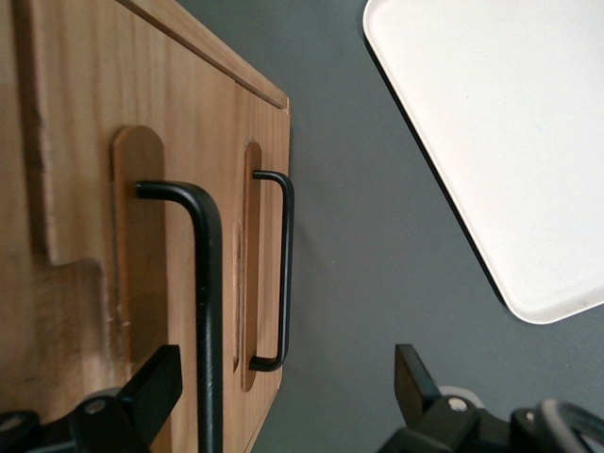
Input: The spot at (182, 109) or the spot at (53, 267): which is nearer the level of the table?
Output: The spot at (182, 109).
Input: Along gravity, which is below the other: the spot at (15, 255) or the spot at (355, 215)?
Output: The spot at (355, 215).
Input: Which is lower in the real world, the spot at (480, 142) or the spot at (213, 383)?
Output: The spot at (480, 142).
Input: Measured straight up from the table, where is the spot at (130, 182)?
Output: Approx. 28.1 cm.
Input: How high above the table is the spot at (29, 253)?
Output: Approx. 32.3 cm.
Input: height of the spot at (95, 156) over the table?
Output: Approx. 29.7 cm.
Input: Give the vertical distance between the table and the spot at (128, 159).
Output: Approx. 28.2 cm.
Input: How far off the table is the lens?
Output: Approx. 40.6 cm.
